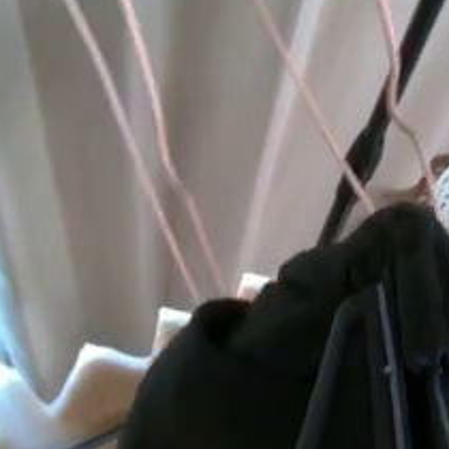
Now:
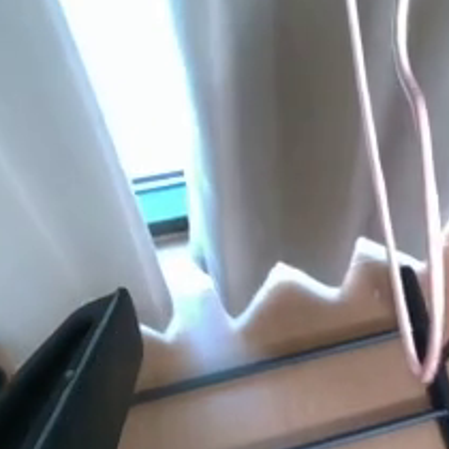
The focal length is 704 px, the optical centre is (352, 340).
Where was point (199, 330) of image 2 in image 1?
[16, 424]
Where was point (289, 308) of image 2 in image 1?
[105, 384]
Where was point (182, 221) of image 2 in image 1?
out of view
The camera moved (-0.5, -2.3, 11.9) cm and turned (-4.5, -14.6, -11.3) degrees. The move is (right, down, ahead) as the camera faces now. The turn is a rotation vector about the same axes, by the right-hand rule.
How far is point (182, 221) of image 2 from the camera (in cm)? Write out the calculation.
Match in image 1: out of view, so can't triangulate
Depth ~ 130.9 cm
